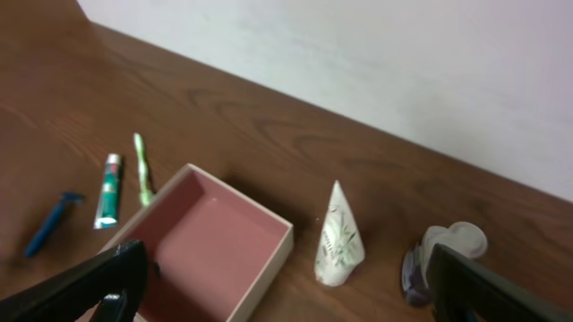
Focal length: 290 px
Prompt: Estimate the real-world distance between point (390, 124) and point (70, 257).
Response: 597 mm

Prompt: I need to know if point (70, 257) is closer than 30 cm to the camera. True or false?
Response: false

